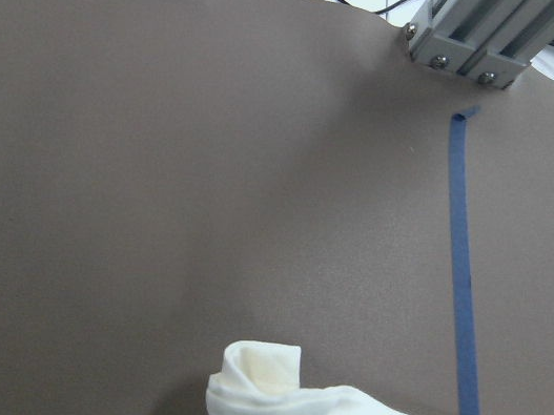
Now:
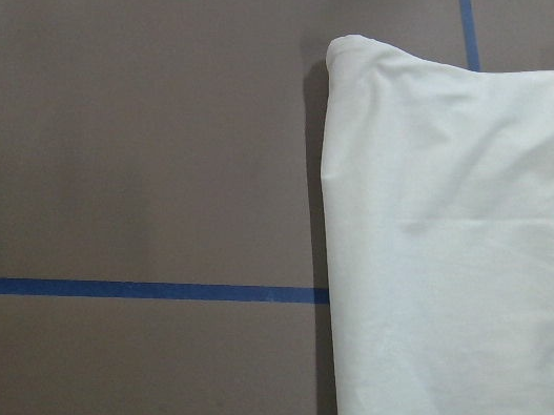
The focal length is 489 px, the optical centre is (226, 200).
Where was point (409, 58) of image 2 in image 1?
[351, 392]
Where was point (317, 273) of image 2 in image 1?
out of view
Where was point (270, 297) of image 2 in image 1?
out of view
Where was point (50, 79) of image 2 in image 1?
out of view
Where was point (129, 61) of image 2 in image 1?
out of view
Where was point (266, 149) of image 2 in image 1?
out of view
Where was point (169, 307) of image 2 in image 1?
out of view
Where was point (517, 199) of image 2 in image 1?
out of view
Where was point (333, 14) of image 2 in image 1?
[235, 267]
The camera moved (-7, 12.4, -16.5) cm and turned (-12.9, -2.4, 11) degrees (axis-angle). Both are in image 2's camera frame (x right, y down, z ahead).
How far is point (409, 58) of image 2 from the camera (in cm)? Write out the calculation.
Same point in image 1: (351, 392)
Lens distortion: small
Corrected for the turn = (351, 392) rotated by (12.9, 2.4, -11) degrees = (388, 248)
Shift in y = 248 - 58 = 190 px
Pixels from centre = 248 - 200 = 48 px
Depth = (focal length * move down - pixels from centre * move ahead) / shift = (489 * 12.4 - 48 * (-16.5)) / 190 = (6063.6 - (-792)) / 190 = 6855.6 / 190 = 36.1 cm
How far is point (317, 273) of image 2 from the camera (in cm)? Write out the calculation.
Same point in image 1: out of view, so can't triangulate
Depth ~ 32.5 cm
